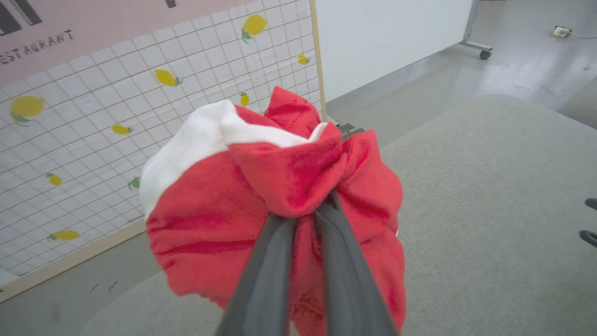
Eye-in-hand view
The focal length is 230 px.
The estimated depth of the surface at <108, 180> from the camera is 26.9 inches.
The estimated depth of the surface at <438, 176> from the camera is 16.5 inches.
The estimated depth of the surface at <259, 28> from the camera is 25.5 inches.
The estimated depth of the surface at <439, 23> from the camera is 48.3 inches.
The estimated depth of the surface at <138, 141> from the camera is 26.0 inches.
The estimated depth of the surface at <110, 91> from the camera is 22.0 inches.
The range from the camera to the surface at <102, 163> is 25.4 inches.
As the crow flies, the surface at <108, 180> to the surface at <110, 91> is 11.4 inches.
